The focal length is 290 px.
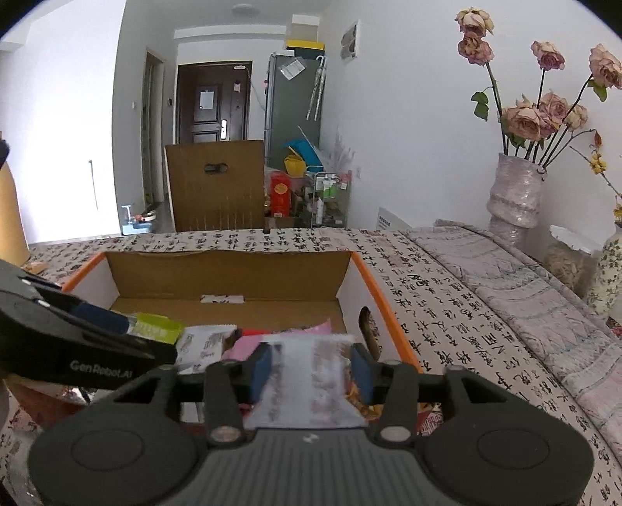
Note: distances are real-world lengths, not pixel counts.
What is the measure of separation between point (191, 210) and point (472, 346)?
3.342 feet

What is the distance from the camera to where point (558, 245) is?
1.392ft

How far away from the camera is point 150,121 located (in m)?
2.991

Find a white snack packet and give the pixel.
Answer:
(307, 381)

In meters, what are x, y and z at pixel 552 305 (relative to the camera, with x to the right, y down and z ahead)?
(0.417, 0.041, 0.371)

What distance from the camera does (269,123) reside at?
8.593ft

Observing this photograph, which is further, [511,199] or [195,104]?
[195,104]

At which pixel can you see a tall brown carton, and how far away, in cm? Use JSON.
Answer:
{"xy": [215, 184], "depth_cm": 102.4}

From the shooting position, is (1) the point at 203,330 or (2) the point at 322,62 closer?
(1) the point at 203,330

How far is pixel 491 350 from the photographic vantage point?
299 mm

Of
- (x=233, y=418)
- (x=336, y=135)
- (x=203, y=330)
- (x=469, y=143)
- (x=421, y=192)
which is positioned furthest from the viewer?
(x=336, y=135)

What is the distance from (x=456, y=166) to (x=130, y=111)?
3.006m

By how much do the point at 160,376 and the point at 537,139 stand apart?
0.581 meters

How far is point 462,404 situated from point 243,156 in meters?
1.158

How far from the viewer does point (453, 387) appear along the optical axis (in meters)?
0.073

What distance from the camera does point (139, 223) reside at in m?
2.405

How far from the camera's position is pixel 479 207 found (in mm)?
804

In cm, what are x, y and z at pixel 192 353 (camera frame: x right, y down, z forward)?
(-10.9, 6.6, 24.4)

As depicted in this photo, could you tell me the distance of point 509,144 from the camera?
536 mm

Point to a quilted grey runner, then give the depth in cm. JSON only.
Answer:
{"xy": [517, 296], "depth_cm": 41.0}
